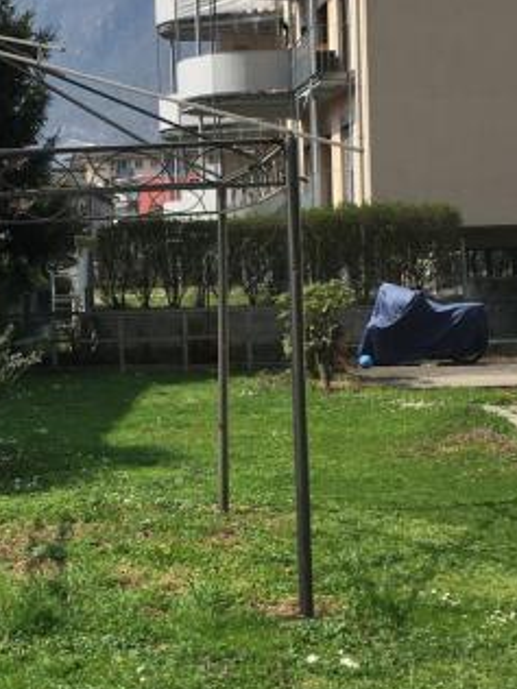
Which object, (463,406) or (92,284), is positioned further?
(92,284)

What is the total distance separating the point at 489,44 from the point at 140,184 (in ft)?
63.7

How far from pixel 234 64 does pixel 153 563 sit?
1007 inches

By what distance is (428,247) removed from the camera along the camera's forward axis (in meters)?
24.0

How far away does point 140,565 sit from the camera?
734 cm

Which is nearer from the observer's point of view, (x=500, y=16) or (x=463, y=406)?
(x=463, y=406)

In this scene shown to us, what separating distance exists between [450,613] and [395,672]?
3.12 ft

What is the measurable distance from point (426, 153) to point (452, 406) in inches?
501

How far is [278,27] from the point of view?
4077cm

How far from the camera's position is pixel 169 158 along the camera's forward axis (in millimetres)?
8768

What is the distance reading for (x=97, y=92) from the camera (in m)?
8.09

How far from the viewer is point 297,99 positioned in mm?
30416

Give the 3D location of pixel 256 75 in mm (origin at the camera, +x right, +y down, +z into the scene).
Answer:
(-59, -6358, 31702)

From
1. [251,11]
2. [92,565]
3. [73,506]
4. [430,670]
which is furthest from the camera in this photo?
[251,11]

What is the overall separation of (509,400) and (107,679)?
10922mm

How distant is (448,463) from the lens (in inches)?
435

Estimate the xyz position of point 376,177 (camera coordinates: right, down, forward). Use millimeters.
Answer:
(2307, -3310, 26909)

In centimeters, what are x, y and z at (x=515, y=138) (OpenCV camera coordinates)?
(504, -408, 2709)

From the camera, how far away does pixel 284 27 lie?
38.2 m

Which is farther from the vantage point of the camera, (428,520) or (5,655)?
(428,520)

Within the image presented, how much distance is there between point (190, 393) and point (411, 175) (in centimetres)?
1076

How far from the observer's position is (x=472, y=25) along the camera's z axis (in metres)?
26.7

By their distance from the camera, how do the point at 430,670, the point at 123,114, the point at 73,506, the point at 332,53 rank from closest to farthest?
the point at 430,670 < the point at 73,506 < the point at 123,114 < the point at 332,53
